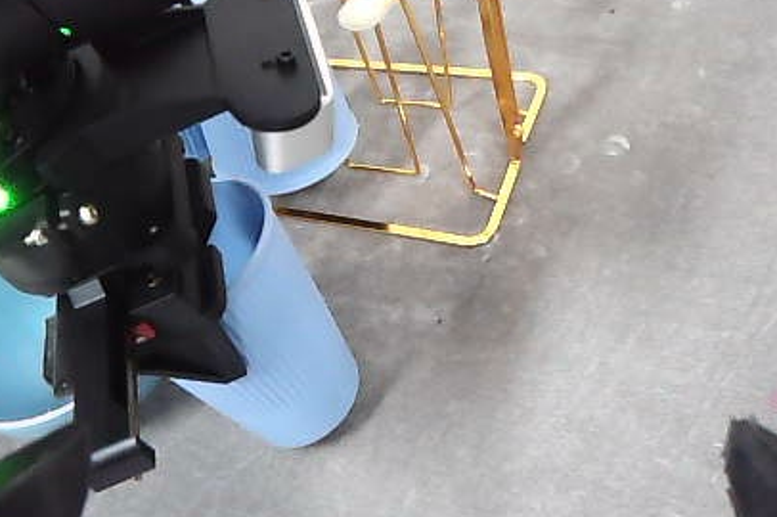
(1) how far left or right do the fingers have to go to be in line with the tumbler at <278, 341>
[mm] Tell me briefly.
Solution: 47 mm to the left.
(2) Say the depth of the tumbler at <278, 341>. [mm] Tell me briefly.
Solution: Somewhere near 328 mm.
